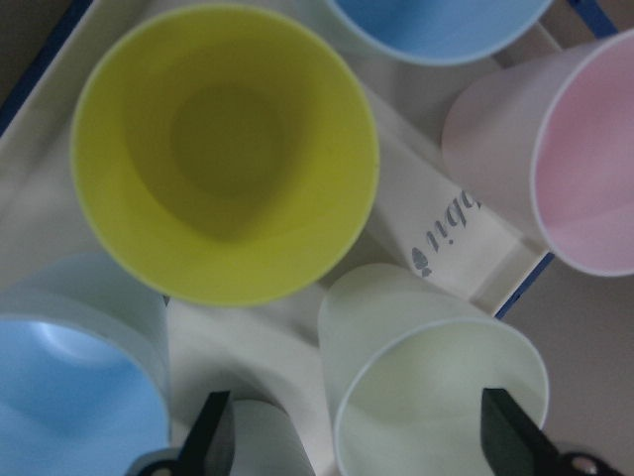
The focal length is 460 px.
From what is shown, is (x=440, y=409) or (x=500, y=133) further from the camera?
(x=440, y=409)

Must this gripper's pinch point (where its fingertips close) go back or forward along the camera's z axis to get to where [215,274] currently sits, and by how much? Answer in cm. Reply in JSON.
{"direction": "back", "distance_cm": 1.9}

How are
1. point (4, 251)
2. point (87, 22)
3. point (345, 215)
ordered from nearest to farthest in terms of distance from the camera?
point (345, 215)
point (87, 22)
point (4, 251)

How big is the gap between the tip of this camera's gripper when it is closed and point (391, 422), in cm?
4.8

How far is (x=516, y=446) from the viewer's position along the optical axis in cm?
12.1

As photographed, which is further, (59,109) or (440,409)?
(440,409)

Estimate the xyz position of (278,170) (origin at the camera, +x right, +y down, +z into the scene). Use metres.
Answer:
(-0.017, -0.029, 0.192)

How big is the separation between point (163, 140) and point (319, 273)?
0.307 ft

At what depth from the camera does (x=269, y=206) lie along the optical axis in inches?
7.14

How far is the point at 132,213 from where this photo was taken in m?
0.137

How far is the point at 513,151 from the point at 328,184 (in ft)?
0.193

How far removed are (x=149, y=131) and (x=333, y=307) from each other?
10.3 centimetres

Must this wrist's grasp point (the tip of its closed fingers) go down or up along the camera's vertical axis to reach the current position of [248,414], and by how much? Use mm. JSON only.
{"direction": "down", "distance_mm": 24}

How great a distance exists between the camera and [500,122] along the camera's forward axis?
155mm

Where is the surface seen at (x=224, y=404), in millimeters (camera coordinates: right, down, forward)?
(-29, 49, 138)

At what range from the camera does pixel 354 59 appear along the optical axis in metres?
0.195

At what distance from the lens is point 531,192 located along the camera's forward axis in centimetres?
13.4

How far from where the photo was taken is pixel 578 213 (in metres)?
0.185

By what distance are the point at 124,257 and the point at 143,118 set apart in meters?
0.056

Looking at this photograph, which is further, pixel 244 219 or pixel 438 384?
pixel 438 384

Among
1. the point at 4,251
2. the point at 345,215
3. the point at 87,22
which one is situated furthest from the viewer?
the point at 4,251

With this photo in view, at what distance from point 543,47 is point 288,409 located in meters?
0.211

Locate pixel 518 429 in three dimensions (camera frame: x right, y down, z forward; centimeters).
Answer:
(5.2, 5.0, 12.1)

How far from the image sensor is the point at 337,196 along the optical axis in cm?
14.3

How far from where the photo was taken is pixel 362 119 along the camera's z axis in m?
0.122

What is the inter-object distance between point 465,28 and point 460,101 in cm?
6.0

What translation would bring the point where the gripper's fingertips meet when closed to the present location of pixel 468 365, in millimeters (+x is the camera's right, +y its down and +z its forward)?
(51, -4, 35)
